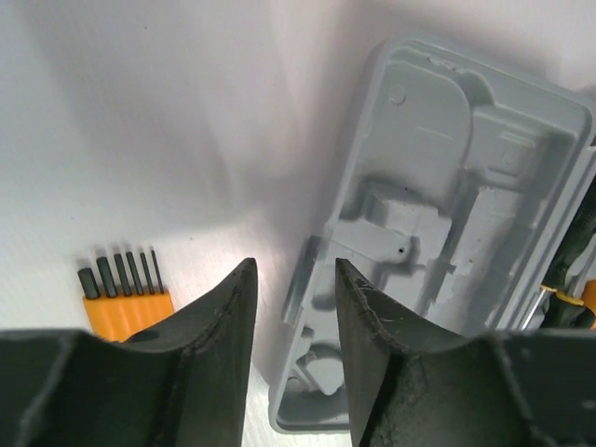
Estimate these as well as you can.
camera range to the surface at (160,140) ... 14.7 cm
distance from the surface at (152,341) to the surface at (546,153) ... 20.1 cm
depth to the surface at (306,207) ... 17.2 cm
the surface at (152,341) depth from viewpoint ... 6.9 cm
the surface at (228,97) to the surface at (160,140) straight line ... 3.3 cm
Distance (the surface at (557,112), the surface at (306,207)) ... 12.8 cm
